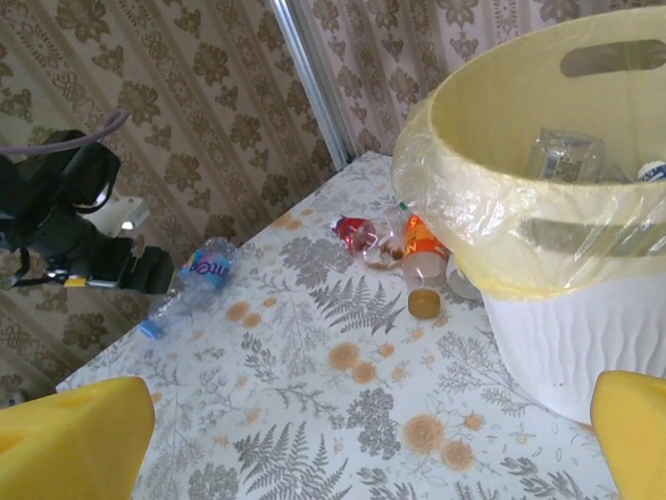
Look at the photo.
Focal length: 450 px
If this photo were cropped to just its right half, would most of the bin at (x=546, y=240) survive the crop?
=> yes
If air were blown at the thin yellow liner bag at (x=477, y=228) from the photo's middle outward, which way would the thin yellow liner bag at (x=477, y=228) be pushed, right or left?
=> right
